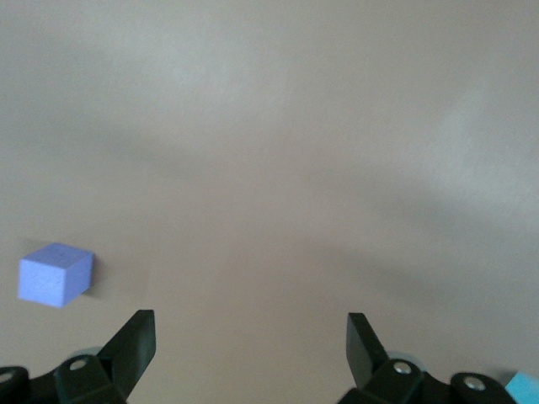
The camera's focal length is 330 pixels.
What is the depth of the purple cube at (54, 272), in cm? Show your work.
Actual size ≈ 8.7 cm
Edge pixels: (48, 305), (61, 243)
Size in pixels = √((61 - 48)² + (305 - 243)²) = 63 px
Depth = focal length · actual size / size in pixels = 330 · 8.7 / 63 = 45.6 cm
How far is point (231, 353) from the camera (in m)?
0.496
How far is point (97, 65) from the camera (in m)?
0.411
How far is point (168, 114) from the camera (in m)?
0.418
